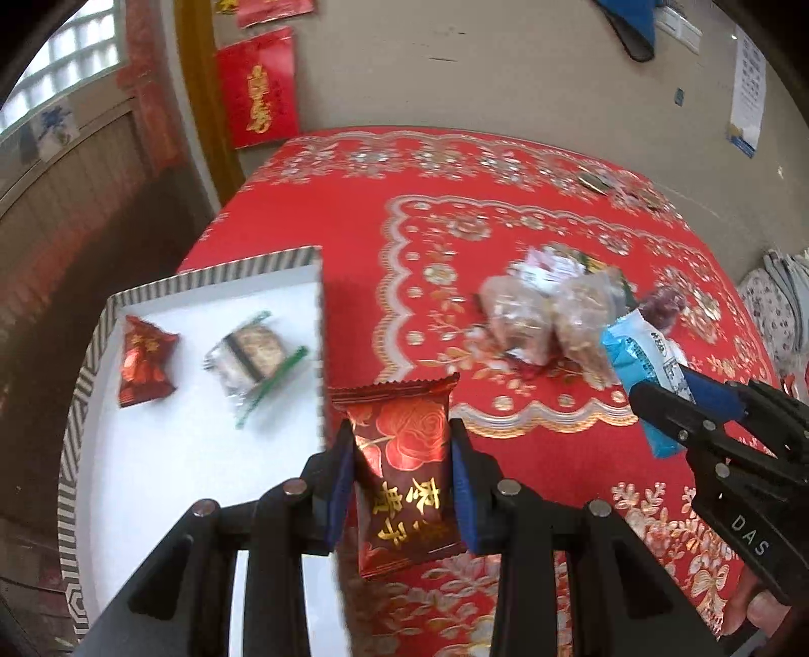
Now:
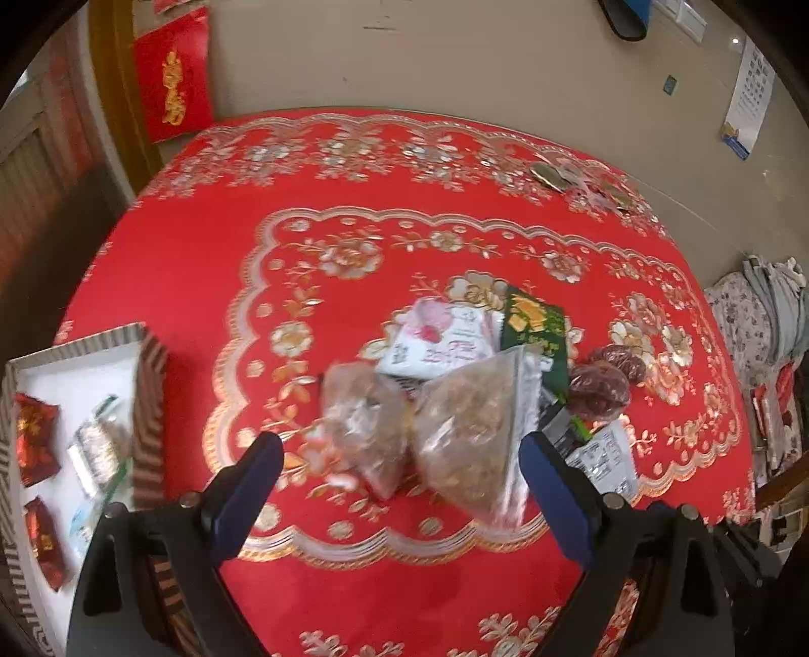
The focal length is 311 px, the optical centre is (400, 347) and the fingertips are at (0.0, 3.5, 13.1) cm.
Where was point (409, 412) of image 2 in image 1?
[549, 303]
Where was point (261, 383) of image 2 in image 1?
[422, 301]
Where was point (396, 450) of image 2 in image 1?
[545, 329]
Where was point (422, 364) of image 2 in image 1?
[545, 282]
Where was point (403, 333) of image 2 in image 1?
[527, 266]
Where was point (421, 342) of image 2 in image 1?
[541, 270]
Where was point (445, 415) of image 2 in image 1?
[576, 298]
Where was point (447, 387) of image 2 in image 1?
[571, 284]
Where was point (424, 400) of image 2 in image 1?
[557, 293]
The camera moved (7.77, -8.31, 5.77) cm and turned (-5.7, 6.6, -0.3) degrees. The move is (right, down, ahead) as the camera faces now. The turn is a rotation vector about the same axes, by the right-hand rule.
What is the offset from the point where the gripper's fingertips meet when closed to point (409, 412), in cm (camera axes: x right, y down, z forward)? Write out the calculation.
Same point in image 1: (549, 303)
Lens distortion: small
Corrected for the turn = (549, 303) rotated by (5.7, -6.6, 0.3) degrees = (510, 274)
Shift in y = 274 − 412 = -138 px
Pixels from centre = 274 − 347 = -73 px
Depth = (focal length × move down − pixels from centre × move ahead) / shift = (311 × (-8.31) − (-73) × 5.77) / (-138) = (-2584.41 − (-421.21)) / (-138) = -2163.2 / (-138) = 15.7 cm
Right of the camera = (x − centre x) × depth / focal length = (409 − 400) × 15.7 / 311 = 0.5 cm
Down from the camera = (y − centre y) × depth / focal length = (412 − 347) × 15.7 / 311 = 3.3 cm
From the fingertips = (right, down, depth) − fingertips = (0.5, 3.3, 15.7) − (0.0, 3.5, 13.1) = (0.5, -0.2, 2.6) cm
Between the fingers? no
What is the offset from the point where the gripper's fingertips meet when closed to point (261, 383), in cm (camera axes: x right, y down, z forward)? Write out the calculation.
Same point in image 1: (422, 301)
Lens distortion: too large to triangulate
Depth by eye ≈ 18.2 cm
Right of the camera ≈ -8.8 cm
Down from the camera ≈ 2.3 cm
From the fingertips = (right, down, depth) − fingertips = (-8.8, 2.3, 18.2) − (0.0, 3.5, 13.1) = (-8.8, -1.2, 5.1) cm
Between the fingers? no
